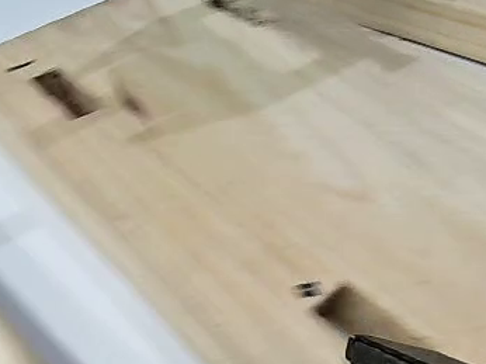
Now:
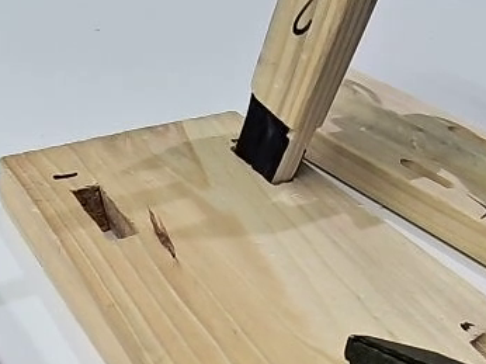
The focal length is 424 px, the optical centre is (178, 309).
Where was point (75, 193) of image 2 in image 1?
[31, 81]
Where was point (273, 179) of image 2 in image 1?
[258, 22]
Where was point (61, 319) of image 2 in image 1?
[42, 219]
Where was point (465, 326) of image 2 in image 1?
out of view
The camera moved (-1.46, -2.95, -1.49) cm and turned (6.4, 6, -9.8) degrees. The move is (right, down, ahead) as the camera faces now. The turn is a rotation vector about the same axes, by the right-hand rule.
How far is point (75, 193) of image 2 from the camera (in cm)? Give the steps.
Same point in image 1: (31, 81)
Lens distortion: small
Without the rotation = (31, 81) rotated by (-6.4, -6, 9.8) degrees = (26, 107)
Disparity in y = 107 - 193 = -86 px
Pixels from centre = 107 - 309 = -202 px
Depth = (focal length * move down - pixels from centre * move ahead) / disparity = (424 * (-2.95) - (-202) * (-1.49)) / (-86) = (-1250.8 - 300.98) / (-86) = -1551.78 / (-86) = 18.0 cm
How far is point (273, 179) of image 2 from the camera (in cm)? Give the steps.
Same point in image 1: (258, 22)
Lens distortion: small
Without the rotation = (258, 22) rotated by (-6.4, -6, 9.8) degrees = (249, 103)
Disparity in y = 103 - 179 = -76 px
Pixels from centre = 103 - 309 = -206 px
Depth = (focal length * move down - pixels from centre * move ahead) / disparity = (424 * (-2.95) - (-206) * (-1.49)) / (-76) = (-1250.8 - 306.94) / (-76) = -1557.74 / (-76) = 20.5 cm
